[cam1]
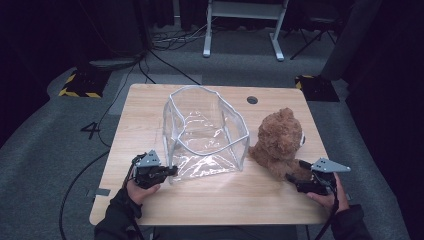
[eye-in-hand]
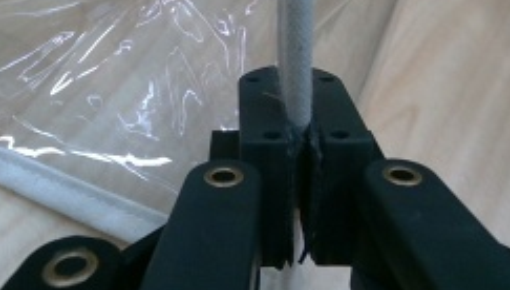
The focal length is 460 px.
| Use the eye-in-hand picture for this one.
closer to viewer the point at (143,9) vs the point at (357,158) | The point at (357,158) |
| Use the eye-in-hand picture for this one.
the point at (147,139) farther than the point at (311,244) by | 2.7in |
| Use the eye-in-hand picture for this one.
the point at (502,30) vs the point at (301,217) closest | The point at (301,217) |
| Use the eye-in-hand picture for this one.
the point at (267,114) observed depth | 3.7in |
